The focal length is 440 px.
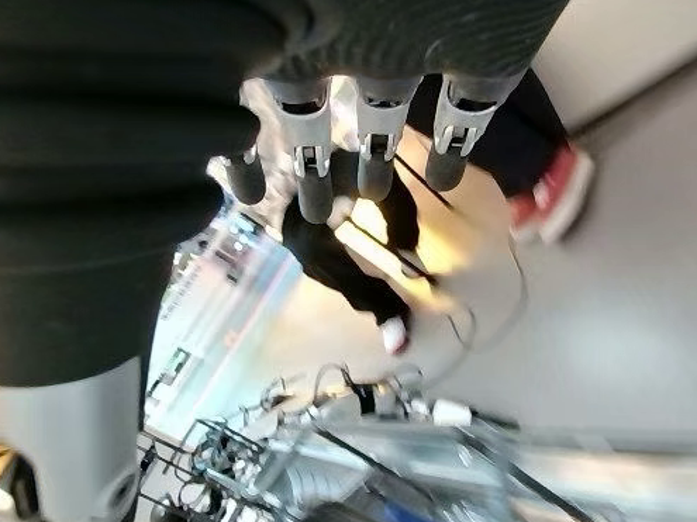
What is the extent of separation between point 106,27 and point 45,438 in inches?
2.86

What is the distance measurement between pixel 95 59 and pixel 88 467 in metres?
0.094

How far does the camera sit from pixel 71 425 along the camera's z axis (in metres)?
0.080

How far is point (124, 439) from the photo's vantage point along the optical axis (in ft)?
0.357

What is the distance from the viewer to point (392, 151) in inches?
7.59

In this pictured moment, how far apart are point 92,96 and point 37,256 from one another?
0.023 m

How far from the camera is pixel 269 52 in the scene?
6.7 centimetres

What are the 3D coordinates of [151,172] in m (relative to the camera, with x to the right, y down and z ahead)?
(-0.029, -0.013, 0.065)

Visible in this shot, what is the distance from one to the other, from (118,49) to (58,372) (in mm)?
55

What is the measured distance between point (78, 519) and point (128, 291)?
8.1 cm

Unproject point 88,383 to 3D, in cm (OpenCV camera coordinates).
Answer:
(-4.8, 2.3, 7.8)

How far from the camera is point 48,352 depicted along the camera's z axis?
0.232 feet

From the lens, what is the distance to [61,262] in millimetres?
61

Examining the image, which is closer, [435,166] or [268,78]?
[268,78]

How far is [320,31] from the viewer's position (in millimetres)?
73

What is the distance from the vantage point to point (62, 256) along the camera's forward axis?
0.198ft

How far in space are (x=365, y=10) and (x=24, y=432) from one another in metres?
0.096

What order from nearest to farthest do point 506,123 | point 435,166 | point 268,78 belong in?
point 268,78, point 435,166, point 506,123

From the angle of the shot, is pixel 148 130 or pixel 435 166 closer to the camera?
pixel 148 130

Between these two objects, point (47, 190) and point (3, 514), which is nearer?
point (47, 190)

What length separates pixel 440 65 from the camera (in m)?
0.097

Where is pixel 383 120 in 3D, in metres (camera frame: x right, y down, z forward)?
(0.011, -0.046, 0.153)

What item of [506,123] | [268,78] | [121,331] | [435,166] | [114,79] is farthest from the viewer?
[506,123]
